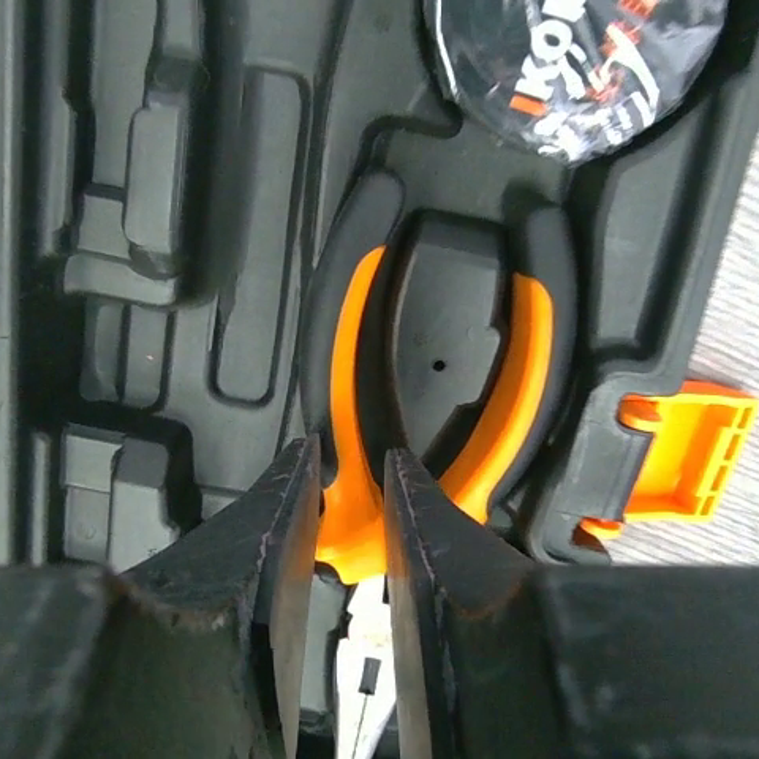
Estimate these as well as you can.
Would the gripper's fingertips need to travel more than 200 millimetres in a straight line to reach the tool case @ x=143, y=138? -> no
one word, left or right: which side of the tool case @ x=143, y=138 is the pliers @ x=347, y=383 on in the picture? -> right
Image question: is the tool case @ x=143, y=138 up or down from the pliers @ x=347, y=383? -> up
